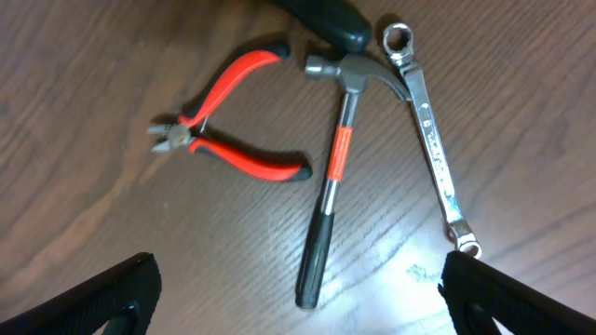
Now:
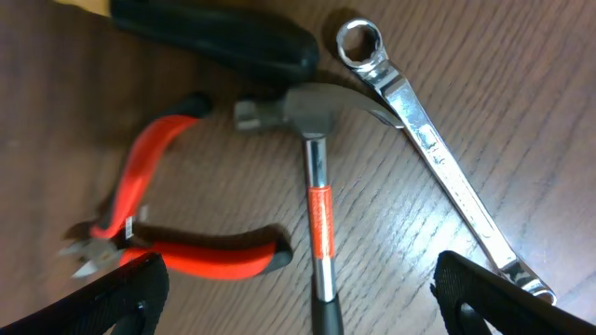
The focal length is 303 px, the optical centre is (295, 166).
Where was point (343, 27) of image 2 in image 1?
[390, 26]
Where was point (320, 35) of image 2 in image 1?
[374, 27]
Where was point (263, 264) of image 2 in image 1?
[290, 175]
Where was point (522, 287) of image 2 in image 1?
[459, 238]
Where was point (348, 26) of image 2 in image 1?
[394, 26]
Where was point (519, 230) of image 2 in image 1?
[469, 201]
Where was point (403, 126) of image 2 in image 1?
[411, 100]
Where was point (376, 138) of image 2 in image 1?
[391, 107]
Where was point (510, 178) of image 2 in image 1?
[472, 160]
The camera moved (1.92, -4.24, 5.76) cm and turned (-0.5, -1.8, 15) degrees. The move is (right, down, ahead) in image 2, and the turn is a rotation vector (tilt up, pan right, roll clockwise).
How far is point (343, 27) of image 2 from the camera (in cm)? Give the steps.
In image 1: (390, 26)
Lens distortion: small
Without the rotation = (390, 26) rotated by (0.5, 1.8, -15) degrees = (360, 0)
Parallax in y = 0 − 27 = -27 px
Pixels from centre = 0 − 166 = -166 px
Depth = (focal length × move down − pixels from centre × move ahead) / parallax = (303 × (-4.24) − (-166) × 5.76) / (-27) = (-1284.72 − (-956.16)) / (-27) = -328.56 / (-27) = 12.2 cm
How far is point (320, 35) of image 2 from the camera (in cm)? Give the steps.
In image 1: (374, 27)
Lens distortion: small
Without the rotation = (374, 27) rotated by (0.5, 1.8, -15) degrees = (345, 6)
Parallax in y = 6 − 35 = -29 px
Pixels from centre = 6 − 166 = -160 px
Depth = (focal length × move down − pixels from centre × move ahead) / parallax = (303 × (-4.24) − (-160) × 5.76) / (-29) = (-1284.72 − (-921.6)) / (-29) = -363.12 / (-29) = 12.5 cm
